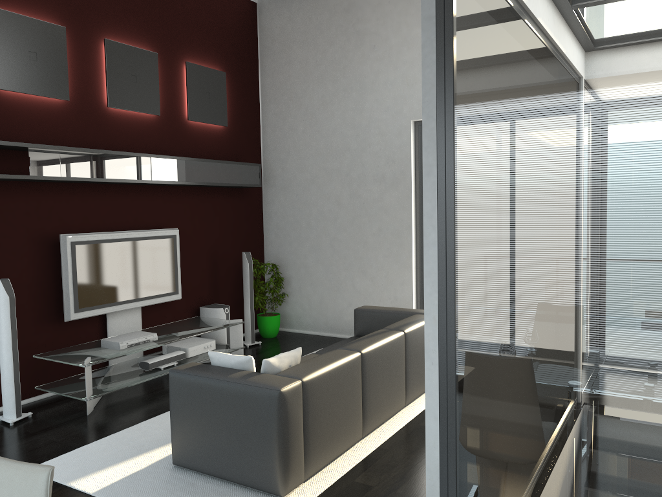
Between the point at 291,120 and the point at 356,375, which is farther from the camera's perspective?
the point at 291,120

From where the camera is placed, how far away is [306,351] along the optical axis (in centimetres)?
678

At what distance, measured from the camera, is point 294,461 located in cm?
337

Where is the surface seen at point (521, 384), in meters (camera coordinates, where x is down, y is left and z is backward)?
(0.43, -0.60, -1.82)

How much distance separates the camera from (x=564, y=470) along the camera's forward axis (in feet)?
5.80

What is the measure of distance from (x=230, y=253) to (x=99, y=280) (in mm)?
2130

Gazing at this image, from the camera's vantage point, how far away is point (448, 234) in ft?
6.24

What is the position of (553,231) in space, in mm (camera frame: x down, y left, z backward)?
(-50, -672, -1736)

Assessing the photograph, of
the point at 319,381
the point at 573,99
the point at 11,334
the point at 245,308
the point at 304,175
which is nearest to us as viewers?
the point at 573,99

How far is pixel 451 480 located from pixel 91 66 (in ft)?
17.4

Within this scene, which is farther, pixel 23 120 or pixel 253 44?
pixel 253 44

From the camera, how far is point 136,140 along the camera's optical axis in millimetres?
6142

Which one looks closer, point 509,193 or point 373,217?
point 509,193

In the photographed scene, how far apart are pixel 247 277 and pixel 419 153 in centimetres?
258

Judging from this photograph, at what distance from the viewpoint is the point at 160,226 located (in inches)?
254

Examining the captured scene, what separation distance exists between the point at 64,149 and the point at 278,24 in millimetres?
3722

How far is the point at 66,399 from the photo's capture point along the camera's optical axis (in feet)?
17.1

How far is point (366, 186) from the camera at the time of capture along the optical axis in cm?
715

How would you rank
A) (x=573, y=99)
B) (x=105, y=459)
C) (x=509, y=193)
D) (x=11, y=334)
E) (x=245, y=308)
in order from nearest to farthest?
(x=573, y=99) → (x=509, y=193) → (x=105, y=459) → (x=11, y=334) → (x=245, y=308)

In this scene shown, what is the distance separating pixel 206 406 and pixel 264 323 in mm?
3933

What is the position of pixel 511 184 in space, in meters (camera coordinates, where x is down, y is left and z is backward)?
(-0.20, -0.56, -1.79)

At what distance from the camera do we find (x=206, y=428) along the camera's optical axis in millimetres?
3544

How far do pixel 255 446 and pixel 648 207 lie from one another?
8.32ft
